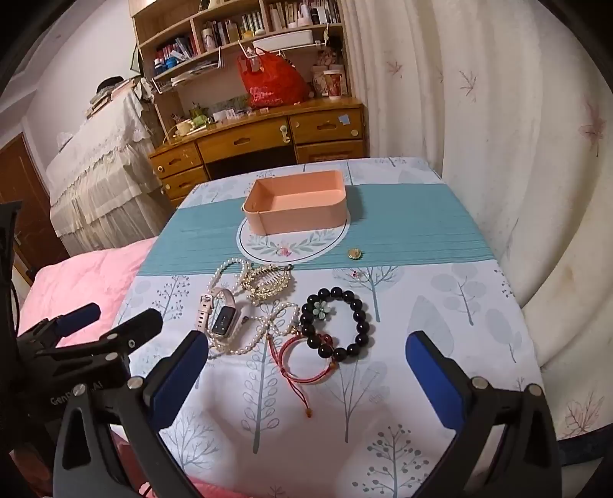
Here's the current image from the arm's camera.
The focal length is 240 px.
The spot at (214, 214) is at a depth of 486 millimetres.
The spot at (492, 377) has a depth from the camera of 177 millimetres.
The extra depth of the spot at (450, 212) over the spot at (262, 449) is 189 millimetres.
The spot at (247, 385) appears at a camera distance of 231 millimetres.
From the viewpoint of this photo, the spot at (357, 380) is 217 millimetres away.
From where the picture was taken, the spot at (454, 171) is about 385 millimetres away.
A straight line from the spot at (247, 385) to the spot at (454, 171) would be 516 millimetres long.
